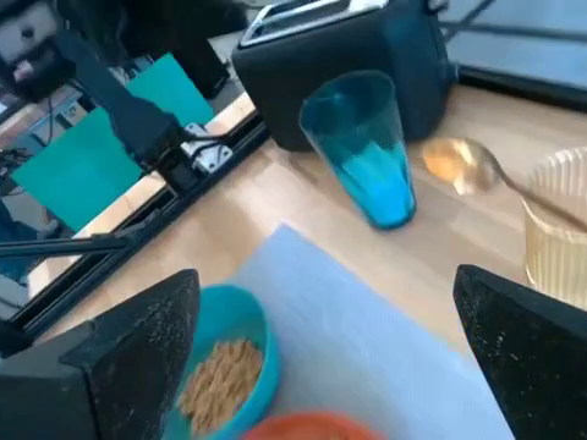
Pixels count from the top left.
How should I move — left/right, up/down — so the gripper aims at the gold spoon (cm)? Leave out the unit. Count right and up as positive.
Answer:
[+10.1, +0.0]
Is the gripper's aim off the translucent teal cup by no more than 4 cm?
Answer:
no
depth of the gold spoon
Use cm. Leave out the unit.
Answer:
26.6
fingertips to the translucent teal cup, forward component along the tool axis only (cm)? Leave out the unit.
Answer:
26.2
